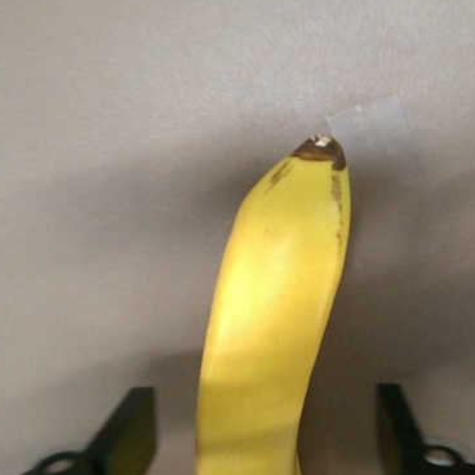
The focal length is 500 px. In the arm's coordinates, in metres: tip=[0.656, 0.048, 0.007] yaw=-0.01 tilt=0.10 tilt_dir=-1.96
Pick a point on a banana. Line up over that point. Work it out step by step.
Banana: pixel (269, 354)
Spot straight below the gripper: (266, 406)
Error right in the picture: about 0.004 m
Error up in the picture: about 0.029 m
Picture right, in the arm's axes = (cos(yaw), sin(yaw)) = (cos(-0.01), sin(-0.01)) = (1.000, -0.010)
Picture up, in the arm's axes = (-sin(yaw), cos(yaw)) = (0.010, 1.000)
Move = error right * picture right + error up * picture up = 0.004 * (1.000, -0.010) + 0.029 * (0.010, 1.000) = (0.004, 0.029) m
Target = tip + move = (0.656, 0.048) + (0.004, 0.029) = (0.660, 0.077) m
Length of the move = sqrt(0.004^2 + 0.029^2) = 0.029 m
Lined up before moving (within 0.02 m)? 0.029 >= 0.02, so no
